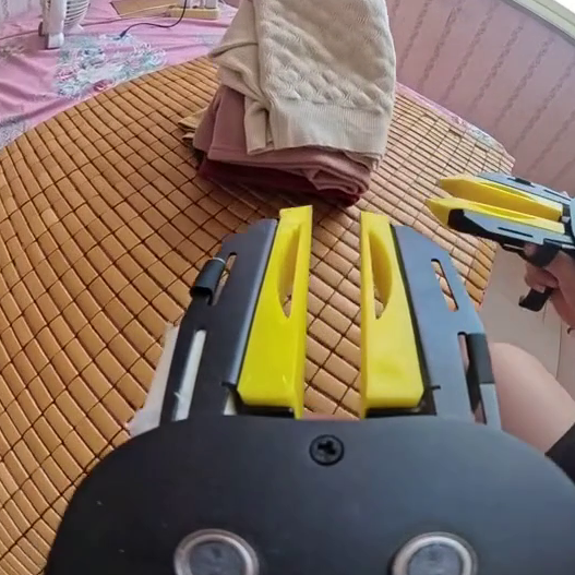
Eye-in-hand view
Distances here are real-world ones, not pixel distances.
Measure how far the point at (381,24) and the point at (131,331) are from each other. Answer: ~0.499 metres
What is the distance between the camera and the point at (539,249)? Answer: ~0.167 metres
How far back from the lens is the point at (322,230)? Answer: ~0.416 metres
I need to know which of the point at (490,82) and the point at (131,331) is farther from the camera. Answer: the point at (490,82)
